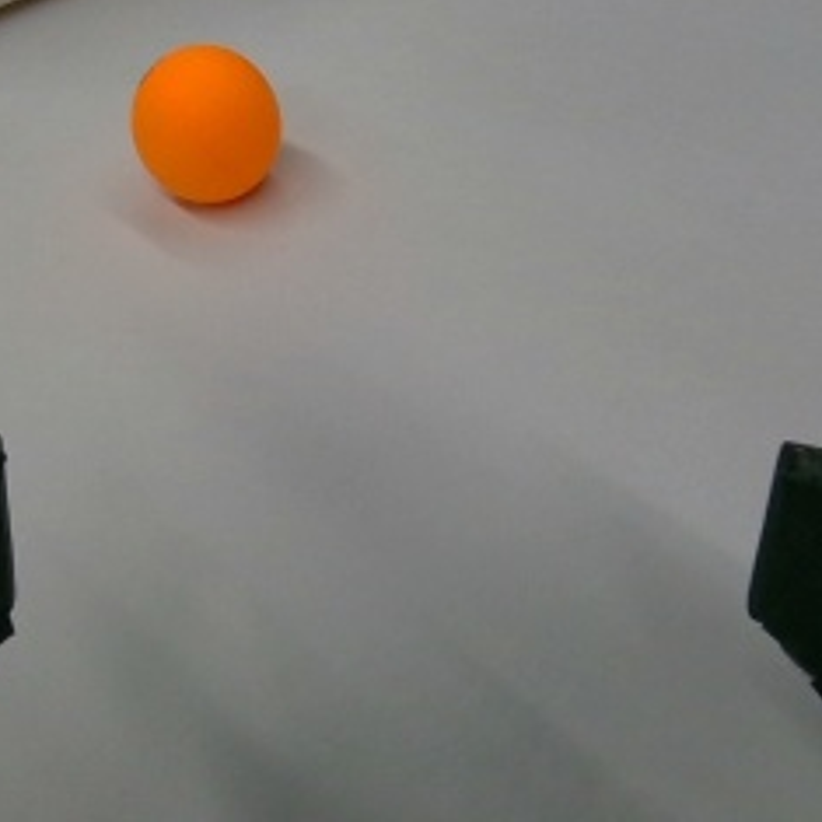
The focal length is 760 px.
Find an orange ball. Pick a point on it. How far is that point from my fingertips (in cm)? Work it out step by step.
Where the fingertips would meet: at (363, 446), depth ≈ 11.2 cm
Orange ball: at (204, 117), depth ≈ 18.9 cm
Forward = object depth - fingertip depth = 18.9 - 11.2 = 7.7 cm
Right of the fingertips ≈ -3.3 cm
Down from the fingertips ≈ -7.7 cm
Total distance = √(forward² + right² + down²) = √(7.7² + (-3.3)² + (-7.7)²) = 11.4 cm
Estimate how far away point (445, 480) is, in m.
0.153
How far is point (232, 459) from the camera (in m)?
0.160
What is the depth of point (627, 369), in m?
0.168
